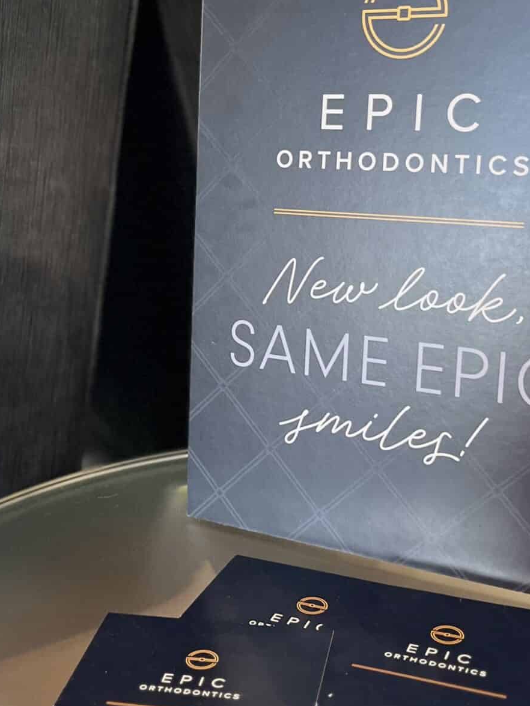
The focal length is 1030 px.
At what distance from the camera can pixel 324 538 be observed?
22.0 inches

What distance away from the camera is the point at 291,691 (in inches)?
17.8

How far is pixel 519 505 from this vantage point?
511 mm

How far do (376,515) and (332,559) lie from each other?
0.12 ft

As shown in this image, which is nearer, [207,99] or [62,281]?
[207,99]

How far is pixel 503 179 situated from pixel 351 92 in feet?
0.29

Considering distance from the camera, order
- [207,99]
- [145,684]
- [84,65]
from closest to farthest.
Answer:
[145,684]
[207,99]
[84,65]

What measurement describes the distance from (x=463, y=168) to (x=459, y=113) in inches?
1.0

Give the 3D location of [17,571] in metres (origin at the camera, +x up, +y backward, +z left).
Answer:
(-0.12, -0.57, 0.14)

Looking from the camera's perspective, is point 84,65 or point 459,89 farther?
point 84,65

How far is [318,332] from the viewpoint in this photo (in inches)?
21.1

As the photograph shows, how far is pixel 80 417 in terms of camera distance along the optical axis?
0.83 m

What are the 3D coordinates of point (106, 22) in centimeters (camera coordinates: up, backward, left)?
(24, -73, 12)

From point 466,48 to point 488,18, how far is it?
0.02m

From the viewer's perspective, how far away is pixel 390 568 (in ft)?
1.79

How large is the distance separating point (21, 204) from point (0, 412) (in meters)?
0.16

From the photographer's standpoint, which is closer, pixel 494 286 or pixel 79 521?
pixel 494 286

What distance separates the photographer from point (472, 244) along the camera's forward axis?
0.49 meters

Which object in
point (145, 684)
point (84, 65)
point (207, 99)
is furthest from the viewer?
point (84, 65)

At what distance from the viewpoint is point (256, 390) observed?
22.0 inches

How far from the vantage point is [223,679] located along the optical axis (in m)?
0.46

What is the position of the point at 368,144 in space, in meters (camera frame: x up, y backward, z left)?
(0.10, -0.51, -0.05)
